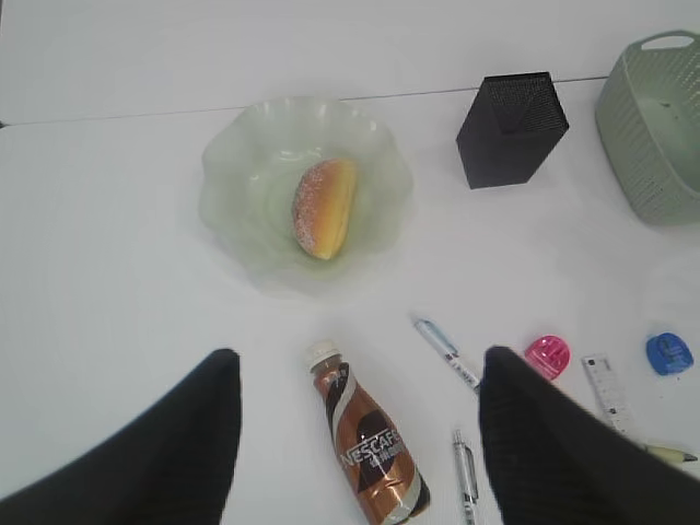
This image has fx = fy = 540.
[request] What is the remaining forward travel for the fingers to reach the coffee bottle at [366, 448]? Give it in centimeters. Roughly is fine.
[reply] About 26 centimeters.
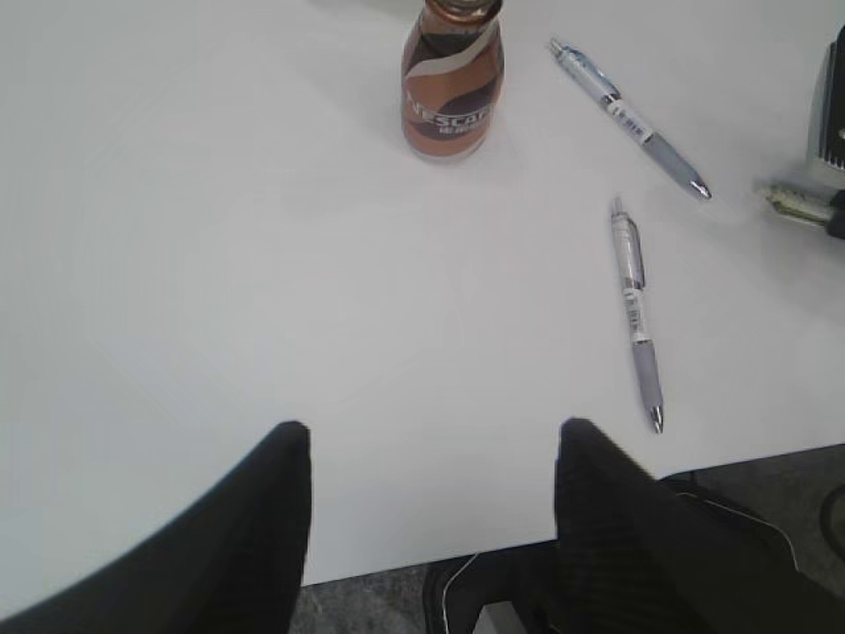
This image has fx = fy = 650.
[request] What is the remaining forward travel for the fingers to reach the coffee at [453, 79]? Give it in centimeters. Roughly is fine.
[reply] About 25 centimeters.
